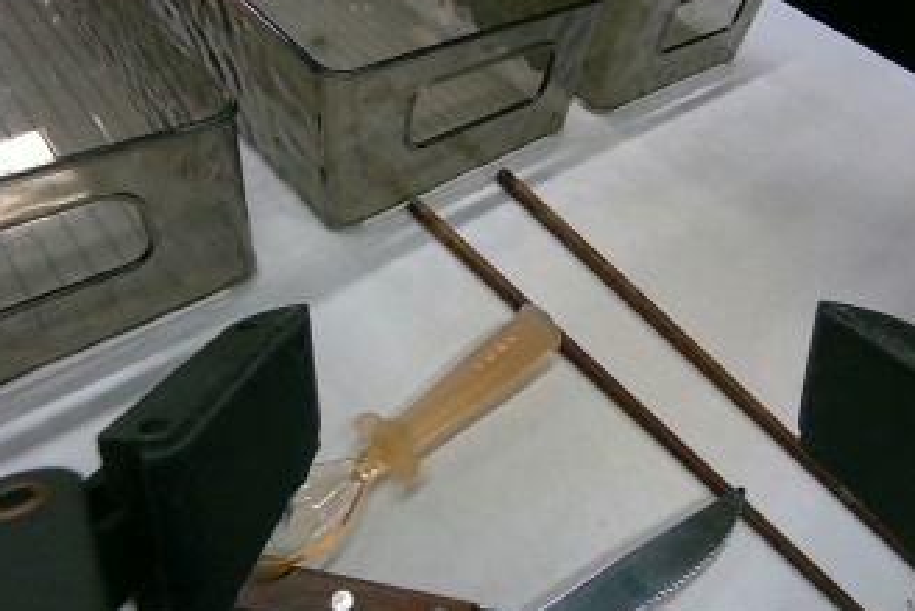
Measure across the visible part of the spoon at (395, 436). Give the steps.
Real size ~ 2.2 cm
Edges: (373, 412), (417, 460)
Size in the image = sqrt((417 - 373)**2 + (460 - 412)**2) = 65 px
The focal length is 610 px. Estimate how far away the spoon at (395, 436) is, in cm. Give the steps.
Distance = focal length * real size / size in the image = 610 * 2.2 / 65 = 20.6 cm
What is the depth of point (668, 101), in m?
0.376
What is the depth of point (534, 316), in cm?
23.0
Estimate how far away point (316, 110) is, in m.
0.213
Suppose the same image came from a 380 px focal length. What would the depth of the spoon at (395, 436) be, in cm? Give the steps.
Distance = focal length * real size / size in the image = 380 * 2.2 / 65 = 12.9 cm
